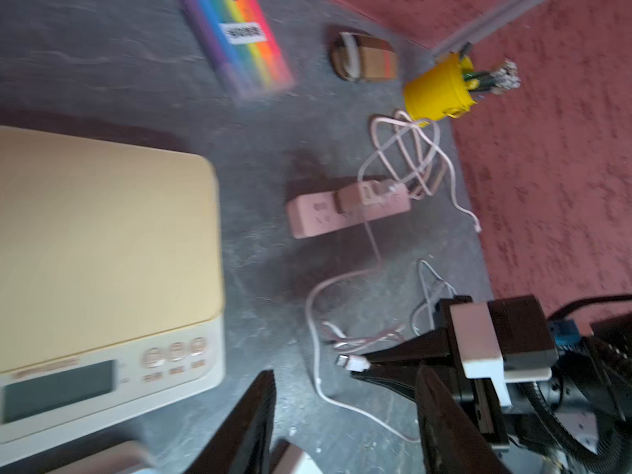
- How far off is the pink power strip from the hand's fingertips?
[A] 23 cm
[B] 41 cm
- [A] 23 cm
